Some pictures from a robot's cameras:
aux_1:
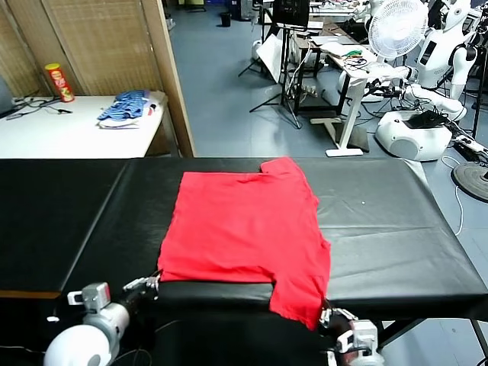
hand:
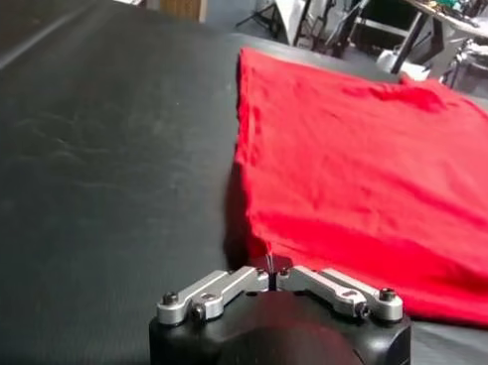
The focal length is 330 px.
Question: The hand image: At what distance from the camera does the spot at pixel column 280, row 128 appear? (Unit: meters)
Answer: 0.376 m

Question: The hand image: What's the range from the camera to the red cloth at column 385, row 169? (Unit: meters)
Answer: 0.356 m

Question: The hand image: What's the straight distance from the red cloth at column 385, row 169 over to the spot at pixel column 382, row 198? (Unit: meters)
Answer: 0.054 m

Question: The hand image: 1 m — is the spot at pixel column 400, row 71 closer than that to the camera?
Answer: no

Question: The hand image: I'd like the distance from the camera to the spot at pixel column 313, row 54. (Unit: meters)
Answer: 0.614 m

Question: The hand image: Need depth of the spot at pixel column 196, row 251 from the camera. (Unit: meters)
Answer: 0.231 m

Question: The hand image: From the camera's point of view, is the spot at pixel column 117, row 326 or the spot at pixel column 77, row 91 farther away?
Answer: the spot at pixel column 77, row 91

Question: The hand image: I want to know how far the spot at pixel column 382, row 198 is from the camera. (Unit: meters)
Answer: 0.316 m

